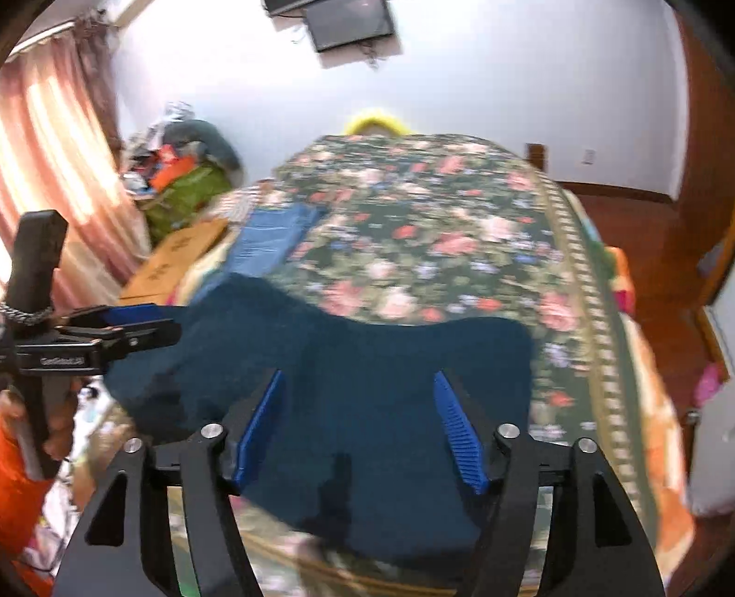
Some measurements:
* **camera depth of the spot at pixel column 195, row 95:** 48 in
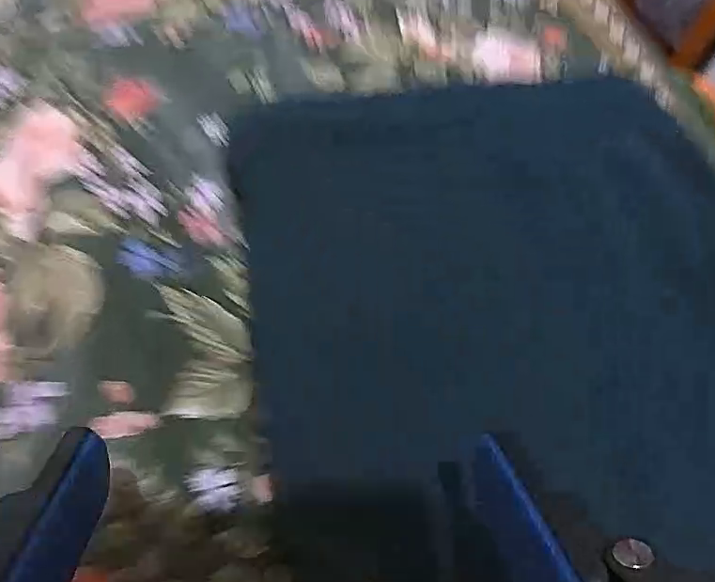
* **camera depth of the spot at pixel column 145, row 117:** 8 in
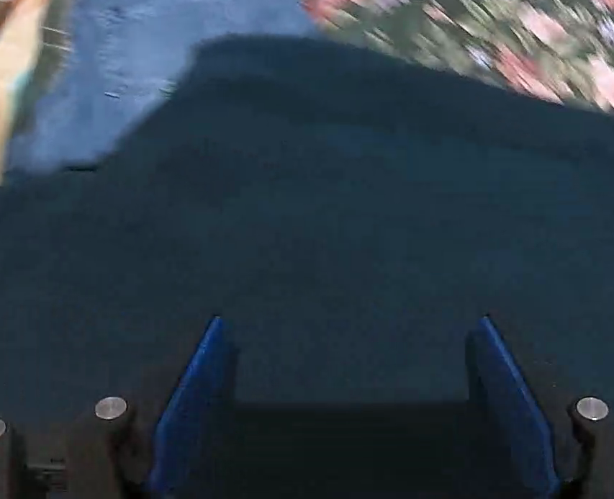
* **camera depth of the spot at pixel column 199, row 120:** 7 in
